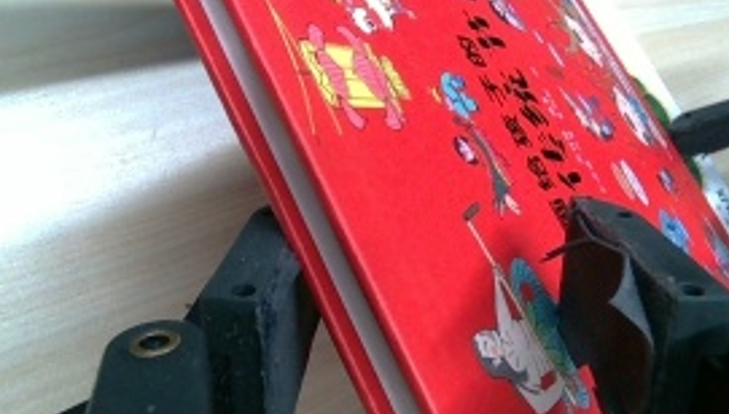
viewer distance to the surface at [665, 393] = 0.072 m
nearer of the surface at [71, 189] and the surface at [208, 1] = the surface at [208, 1]
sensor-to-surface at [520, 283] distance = 0.102 m
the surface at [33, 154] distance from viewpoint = 0.167 m
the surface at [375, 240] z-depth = 0.081 m
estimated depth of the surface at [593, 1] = 0.347 m
